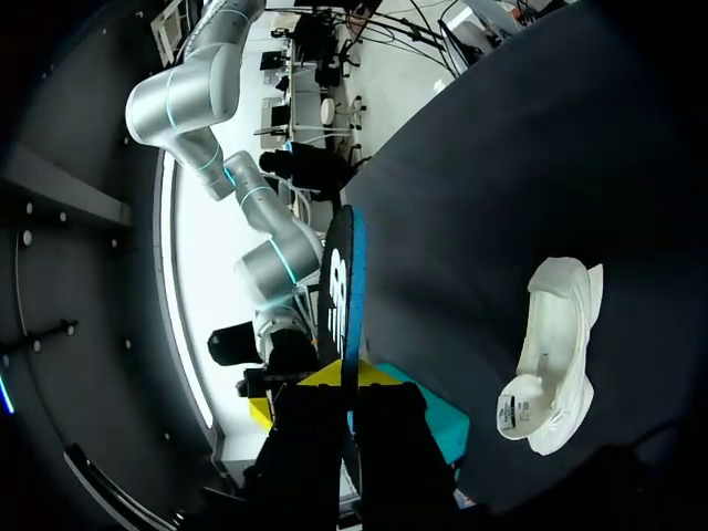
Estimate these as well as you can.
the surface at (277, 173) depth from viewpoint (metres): 1.89
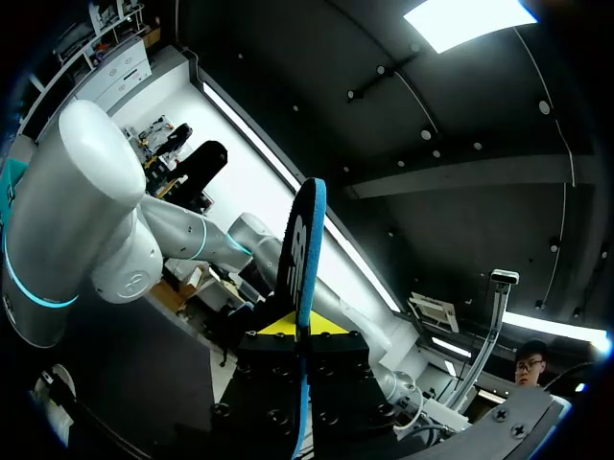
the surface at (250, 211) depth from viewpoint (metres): 3.14
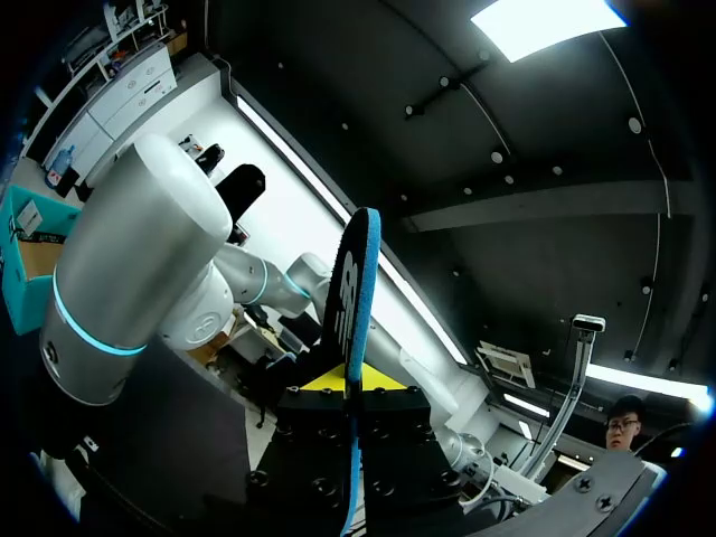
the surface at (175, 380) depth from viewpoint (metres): 0.55
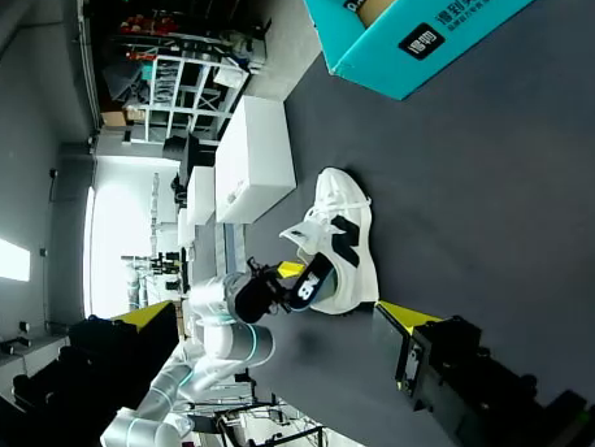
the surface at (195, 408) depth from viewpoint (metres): 1.80
